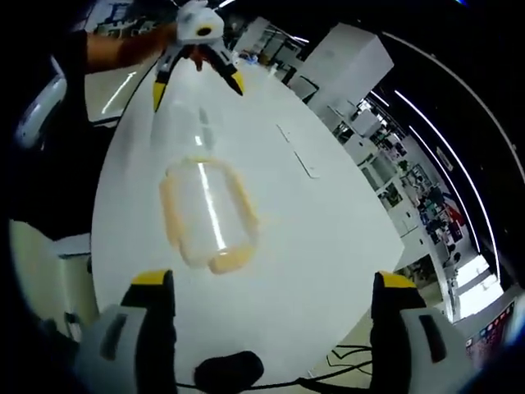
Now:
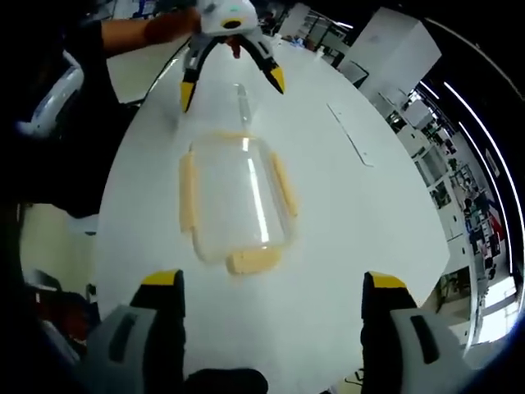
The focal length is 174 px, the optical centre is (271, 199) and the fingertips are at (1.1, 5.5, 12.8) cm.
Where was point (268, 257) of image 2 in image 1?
[240, 258]
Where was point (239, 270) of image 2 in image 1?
[219, 270]
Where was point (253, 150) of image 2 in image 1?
[217, 173]
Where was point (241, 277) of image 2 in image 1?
[221, 276]
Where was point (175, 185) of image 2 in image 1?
[158, 204]
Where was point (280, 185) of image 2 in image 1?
[243, 202]
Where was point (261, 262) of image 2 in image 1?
[235, 262]
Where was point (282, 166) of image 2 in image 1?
[243, 186]
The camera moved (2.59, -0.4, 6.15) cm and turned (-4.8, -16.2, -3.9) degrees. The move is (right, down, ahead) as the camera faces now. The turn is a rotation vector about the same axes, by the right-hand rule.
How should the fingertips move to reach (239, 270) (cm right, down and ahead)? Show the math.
Match in image 1: (219, 270)
Lens distortion: too large to triangulate
Estimated depth ≈ 19.3 cm
Right of the camera ≈ -3.7 cm
Down from the camera ≈ 8.5 cm
From the fingertips = (right, down, depth) − fingertips = (-3.7, 8.5, 19.3) − (1.1, 5.5, 12.8) = (-4.8, 3.0, 6.5) cm
Between the fingers? no
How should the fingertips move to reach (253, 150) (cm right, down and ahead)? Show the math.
Match in image 1: (217, 173)
Lens distortion: too large to triangulate
Estimated depth ≈ 29.7 cm
Right of the camera ≈ -3.2 cm
Down from the camera ≈ -8.6 cm
From the fingertips = (right, down, depth) − fingertips = (-3.2, -8.6, 29.7) − (1.1, 5.5, 12.8) = (-4.3, -14.1, 16.9) cm
Between the fingers? no
